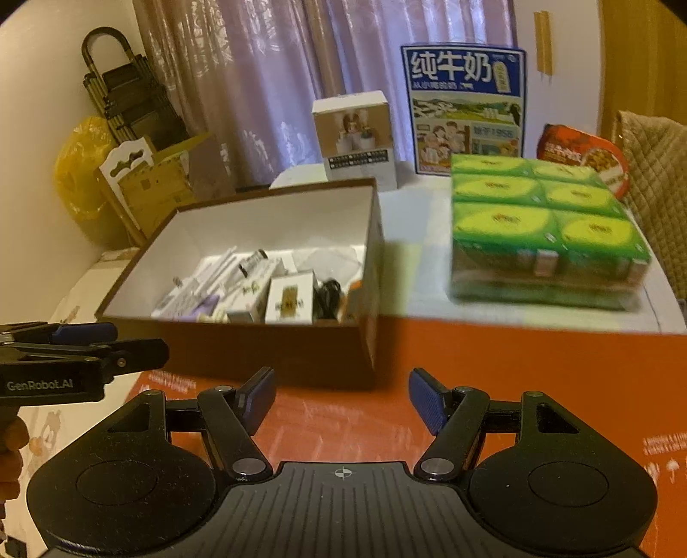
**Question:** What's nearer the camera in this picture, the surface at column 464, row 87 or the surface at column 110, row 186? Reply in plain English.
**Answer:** That's the surface at column 464, row 87.

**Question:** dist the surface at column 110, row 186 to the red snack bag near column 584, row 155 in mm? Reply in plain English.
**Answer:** approx 1628 mm

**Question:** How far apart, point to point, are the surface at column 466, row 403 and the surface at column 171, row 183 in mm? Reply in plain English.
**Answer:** Around 1270 mm, point to point.

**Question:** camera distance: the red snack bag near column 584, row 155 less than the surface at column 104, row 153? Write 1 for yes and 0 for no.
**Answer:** 1

